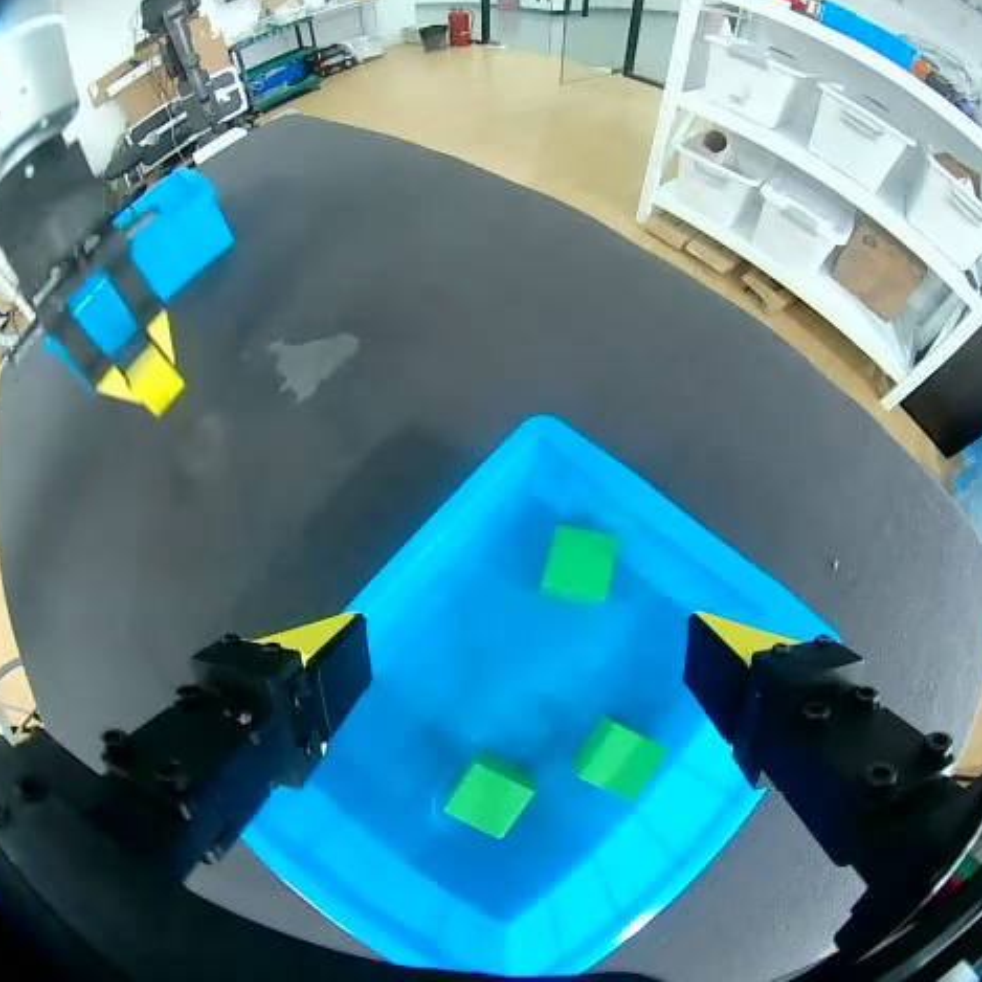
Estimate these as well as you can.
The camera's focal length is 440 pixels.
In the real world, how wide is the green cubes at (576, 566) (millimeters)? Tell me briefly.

Edge to edge, the green cubes at (576, 566) spans 31 mm.

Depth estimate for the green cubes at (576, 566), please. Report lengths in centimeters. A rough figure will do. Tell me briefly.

Measured from the camera, the green cubes at (576, 566) is 20 cm away.

